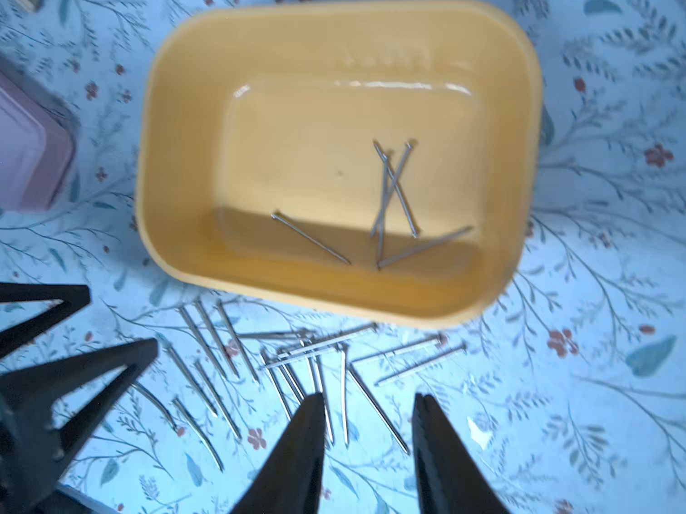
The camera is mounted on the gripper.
What is the separation between the fingertips and the shallow yellow box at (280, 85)? (in mm) Use a full sentence.
The shallow yellow box is located 245 millimetres from the end effector's fingertips.
Depth estimate for the nail at (277, 216), please. (in mm) Use a full sentence.
From the viewpoint of this photo, the nail at (277, 216) is 253 millimetres away.
How far do I shift left or right to line up with the nail at (277, 216)? (in mm) Use a full sentence.
For the fingers to line up with the nail at (277, 216), the hand should shift 81 millimetres left.
